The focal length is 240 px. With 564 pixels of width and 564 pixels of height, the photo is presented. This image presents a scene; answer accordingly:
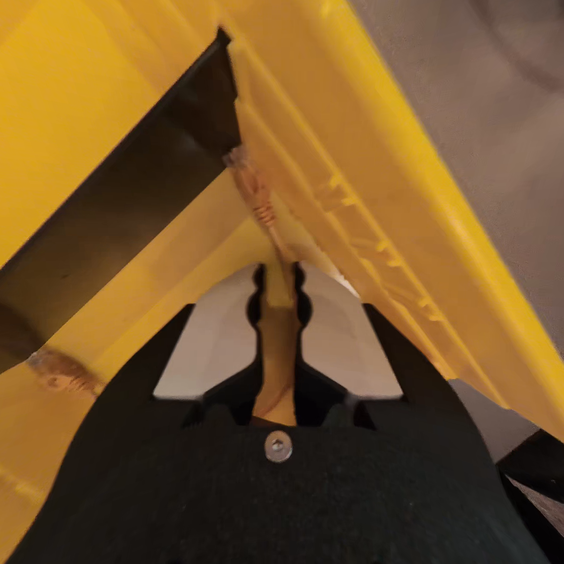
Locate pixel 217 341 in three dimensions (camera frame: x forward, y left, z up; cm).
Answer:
(7.8, 2.1, -2.0)

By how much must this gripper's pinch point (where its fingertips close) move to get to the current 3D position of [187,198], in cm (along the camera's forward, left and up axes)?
(-1.9, 4.8, 3.4)

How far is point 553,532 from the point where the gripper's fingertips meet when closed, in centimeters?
58.0

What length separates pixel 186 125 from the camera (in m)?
0.073

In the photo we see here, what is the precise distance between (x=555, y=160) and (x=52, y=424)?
1.080 feet

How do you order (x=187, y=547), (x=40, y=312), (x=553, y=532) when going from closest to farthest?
(x=187, y=547) → (x=40, y=312) → (x=553, y=532)

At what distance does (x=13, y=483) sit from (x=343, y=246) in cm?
19.2

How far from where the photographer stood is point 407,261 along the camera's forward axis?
6.7 centimetres

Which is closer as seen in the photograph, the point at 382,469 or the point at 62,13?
the point at 382,469

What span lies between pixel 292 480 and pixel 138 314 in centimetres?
13.9

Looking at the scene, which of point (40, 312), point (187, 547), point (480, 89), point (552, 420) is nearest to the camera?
point (187, 547)

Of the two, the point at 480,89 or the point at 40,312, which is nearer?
the point at 40,312

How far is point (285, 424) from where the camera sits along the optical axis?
163mm

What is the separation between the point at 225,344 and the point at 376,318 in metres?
0.054

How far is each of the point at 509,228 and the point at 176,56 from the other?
19.9 cm

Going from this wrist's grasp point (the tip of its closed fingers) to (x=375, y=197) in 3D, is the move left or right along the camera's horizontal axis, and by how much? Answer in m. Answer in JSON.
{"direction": "right", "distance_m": 0.024}

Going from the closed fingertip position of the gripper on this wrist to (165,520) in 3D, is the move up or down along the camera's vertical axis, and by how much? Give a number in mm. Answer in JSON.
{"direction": "down", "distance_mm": 50}

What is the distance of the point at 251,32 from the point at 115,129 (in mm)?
113

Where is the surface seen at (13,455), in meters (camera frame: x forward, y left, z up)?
(0.119, 0.136, -0.087)

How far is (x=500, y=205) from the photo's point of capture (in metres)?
0.143

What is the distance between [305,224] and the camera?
130 mm

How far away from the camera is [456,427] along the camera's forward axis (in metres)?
0.056

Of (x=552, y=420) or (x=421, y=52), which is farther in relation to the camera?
(x=421, y=52)

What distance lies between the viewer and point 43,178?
0.421 feet

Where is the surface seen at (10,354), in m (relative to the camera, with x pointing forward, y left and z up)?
(0.121, 0.139, -0.037)

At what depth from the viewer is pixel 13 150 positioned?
12.4 cm

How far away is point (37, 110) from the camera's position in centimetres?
12.1
